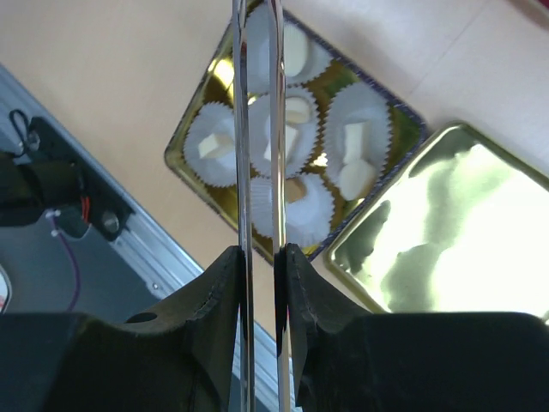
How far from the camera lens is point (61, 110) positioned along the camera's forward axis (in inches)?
17.51

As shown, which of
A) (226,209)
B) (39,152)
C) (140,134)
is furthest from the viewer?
(39,152)

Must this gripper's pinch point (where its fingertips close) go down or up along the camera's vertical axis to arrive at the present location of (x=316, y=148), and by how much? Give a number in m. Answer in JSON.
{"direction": "up", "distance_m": 0.070}

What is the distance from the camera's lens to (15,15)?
0.430 m

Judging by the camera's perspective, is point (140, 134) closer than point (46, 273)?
Yes

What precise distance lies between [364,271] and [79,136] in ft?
1.300

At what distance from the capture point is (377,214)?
0.300m

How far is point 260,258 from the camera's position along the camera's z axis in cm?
37.0

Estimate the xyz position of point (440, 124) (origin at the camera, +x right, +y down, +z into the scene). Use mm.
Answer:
(129, -66, 264)

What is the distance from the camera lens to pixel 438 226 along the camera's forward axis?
28.2cm

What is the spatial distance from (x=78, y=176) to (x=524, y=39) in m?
0.485

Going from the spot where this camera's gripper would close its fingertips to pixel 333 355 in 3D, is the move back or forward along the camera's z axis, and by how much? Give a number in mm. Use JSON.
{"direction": "back", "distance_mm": 101}

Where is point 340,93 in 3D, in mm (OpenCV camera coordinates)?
(49, -89, 261)

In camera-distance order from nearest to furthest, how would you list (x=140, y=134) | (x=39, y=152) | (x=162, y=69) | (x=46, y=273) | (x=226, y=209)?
(x=226, y=209) → (x=162, y=69) → (x=140, y=134) → (x=39, y=152) → (x=46, y=273)

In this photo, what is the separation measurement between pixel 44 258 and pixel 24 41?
328mm

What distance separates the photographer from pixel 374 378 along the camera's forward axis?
0.033 meters

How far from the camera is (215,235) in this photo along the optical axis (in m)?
0.389

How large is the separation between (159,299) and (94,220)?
0.468ft

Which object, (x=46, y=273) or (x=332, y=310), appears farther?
(x=46, y=273)

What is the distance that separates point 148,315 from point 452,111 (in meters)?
0.265

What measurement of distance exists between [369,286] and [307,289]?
0.815ft

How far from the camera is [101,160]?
17.19 inches

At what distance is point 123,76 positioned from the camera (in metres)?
0.383

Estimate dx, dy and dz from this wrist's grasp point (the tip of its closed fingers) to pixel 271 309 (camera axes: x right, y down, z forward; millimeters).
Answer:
(0, 94, 233)

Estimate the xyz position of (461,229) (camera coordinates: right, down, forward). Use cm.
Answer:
(15.2, 1.7, 27.5)

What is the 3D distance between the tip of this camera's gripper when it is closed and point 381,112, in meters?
0.154

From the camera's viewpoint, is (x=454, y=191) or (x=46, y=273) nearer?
(x=454, y=191)
